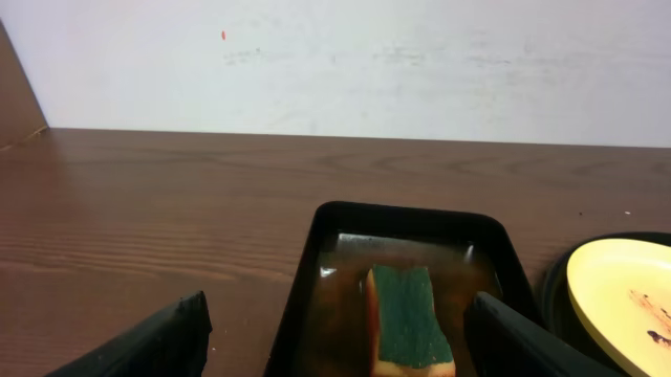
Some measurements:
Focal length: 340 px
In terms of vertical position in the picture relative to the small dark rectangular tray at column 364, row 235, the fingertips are further down.
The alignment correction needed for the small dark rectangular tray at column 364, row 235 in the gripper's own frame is 3 centimeters right and 13 centimeters down.
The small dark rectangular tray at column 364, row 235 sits 28 centimeters from the gripper's fingertips.
